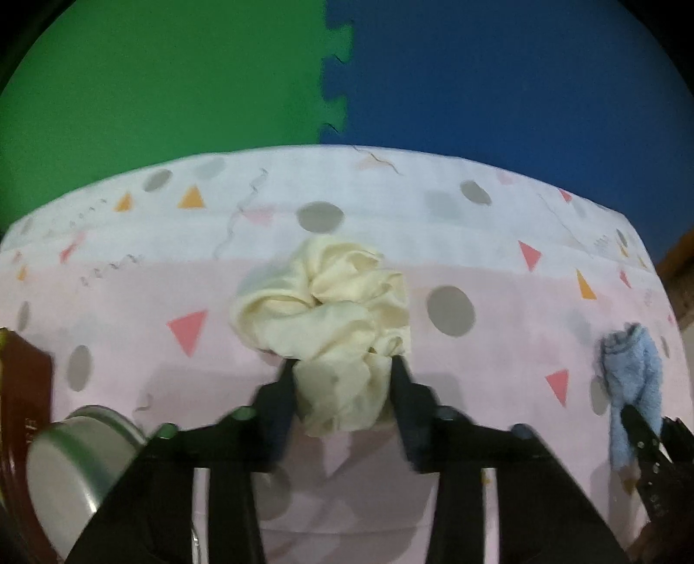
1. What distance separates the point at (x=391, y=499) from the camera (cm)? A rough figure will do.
9 centimetres
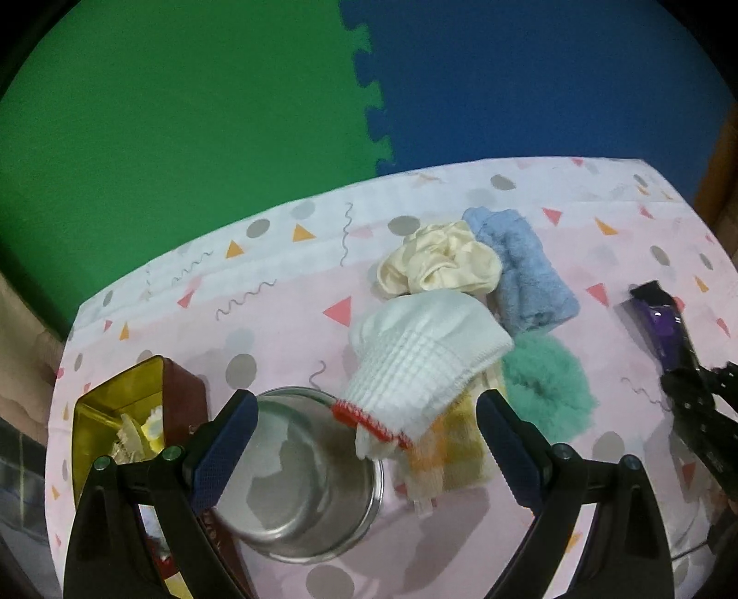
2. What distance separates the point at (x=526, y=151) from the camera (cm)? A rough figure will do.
31 centimetres
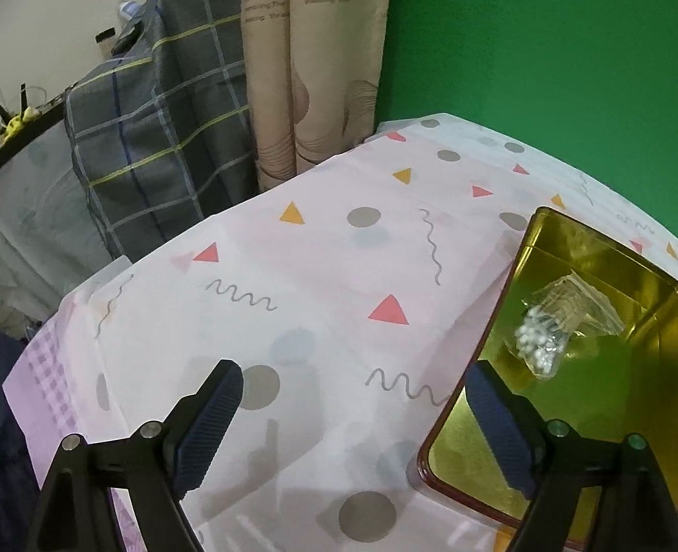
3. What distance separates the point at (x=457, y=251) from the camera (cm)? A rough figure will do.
26 centimetres
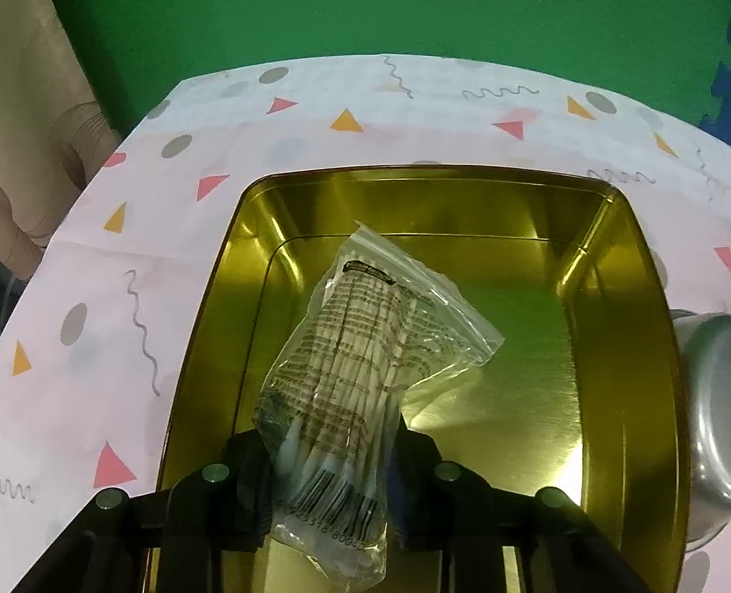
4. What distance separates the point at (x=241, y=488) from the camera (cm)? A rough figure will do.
7 centimetres
